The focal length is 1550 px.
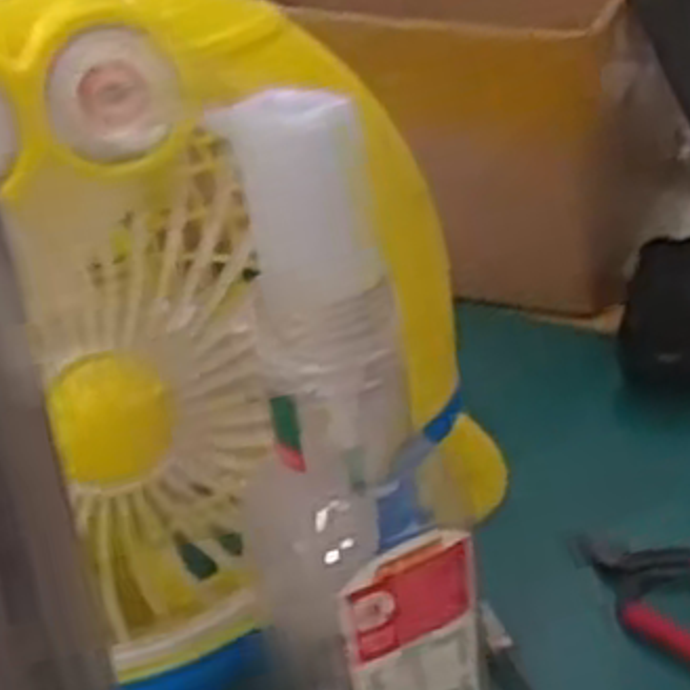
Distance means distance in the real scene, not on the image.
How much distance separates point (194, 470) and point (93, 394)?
44 mm

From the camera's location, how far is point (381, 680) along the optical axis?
1.510 feet

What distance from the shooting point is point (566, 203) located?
0.73m

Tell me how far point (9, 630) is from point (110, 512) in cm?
16.3

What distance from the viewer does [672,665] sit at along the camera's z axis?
550 mm

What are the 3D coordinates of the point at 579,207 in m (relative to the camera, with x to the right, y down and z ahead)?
(0.111, -0.065, 0.738)

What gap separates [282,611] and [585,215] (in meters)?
0.33

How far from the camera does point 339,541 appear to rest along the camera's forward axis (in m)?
0.45

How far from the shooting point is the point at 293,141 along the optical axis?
40.2 cm

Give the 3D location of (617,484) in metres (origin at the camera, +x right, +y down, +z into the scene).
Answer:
(0.119, 0.061, 0.672)

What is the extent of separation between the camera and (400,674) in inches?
18.23

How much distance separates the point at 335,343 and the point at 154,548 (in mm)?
118

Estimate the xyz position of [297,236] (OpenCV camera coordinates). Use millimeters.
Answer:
(-12, -29, 413)

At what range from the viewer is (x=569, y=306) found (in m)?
0.74

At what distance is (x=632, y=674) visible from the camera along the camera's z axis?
54.8 centimetres

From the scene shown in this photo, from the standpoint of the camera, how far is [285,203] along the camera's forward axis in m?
0.41

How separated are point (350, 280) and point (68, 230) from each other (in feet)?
0.44
